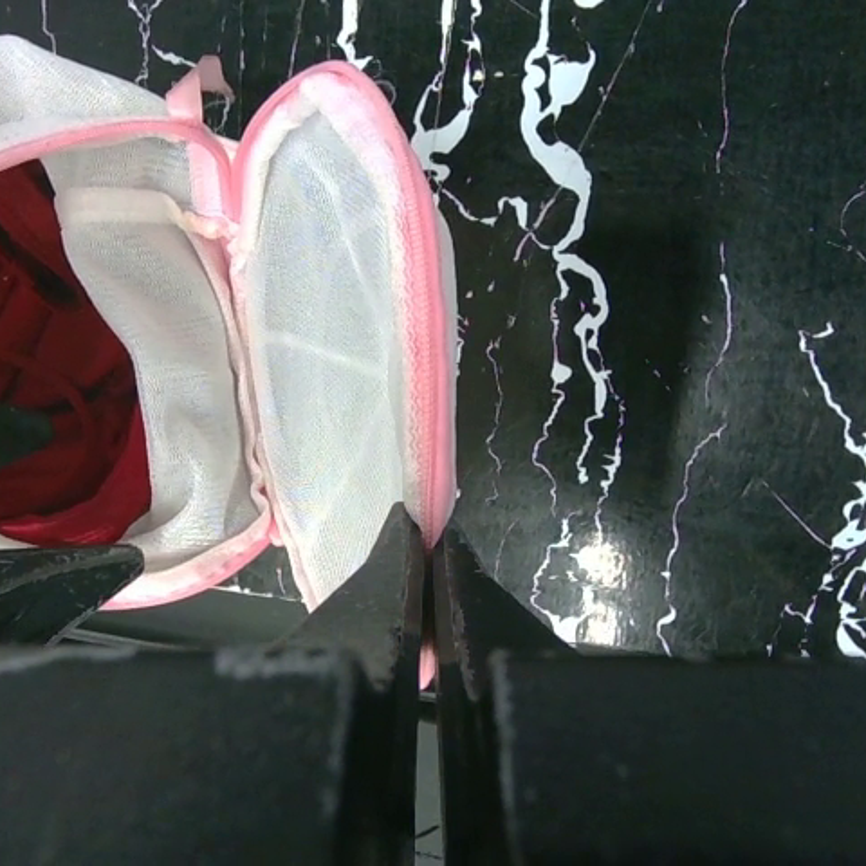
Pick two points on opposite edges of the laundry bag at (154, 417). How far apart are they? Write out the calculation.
True span ≈ 15.3 cm
Endpoints: (154, 94), (154, 603)
Apparent span = 603 − 94 = 509 px
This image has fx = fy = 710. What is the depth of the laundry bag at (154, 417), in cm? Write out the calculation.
Distance from the camera = focal length × true span / apparent span = 710 × 15.3 / 509 = 21.3 cm
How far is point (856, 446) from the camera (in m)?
0.234
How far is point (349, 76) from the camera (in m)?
0.150
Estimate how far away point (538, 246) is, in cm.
24.7
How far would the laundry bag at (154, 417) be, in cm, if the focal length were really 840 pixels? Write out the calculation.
Distance from the camera = focal length × true span / apparent span = 840 × 15.3 / 509 = 25.2 cm
